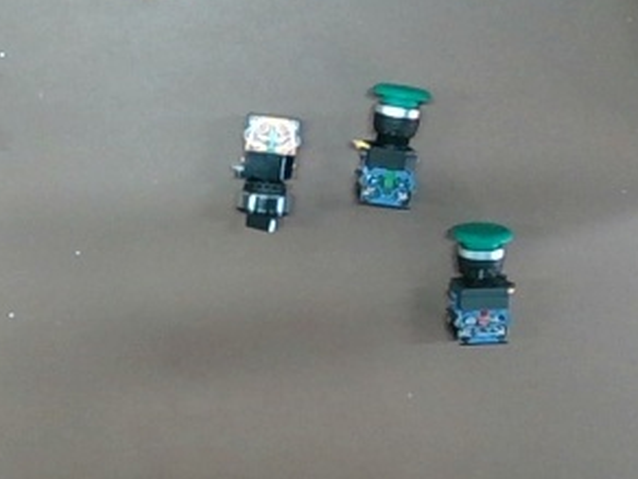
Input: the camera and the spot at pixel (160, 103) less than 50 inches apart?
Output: Yes.
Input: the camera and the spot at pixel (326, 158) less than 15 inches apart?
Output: No.
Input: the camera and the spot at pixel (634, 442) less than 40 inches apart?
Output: Yes.
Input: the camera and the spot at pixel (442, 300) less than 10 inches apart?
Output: No.
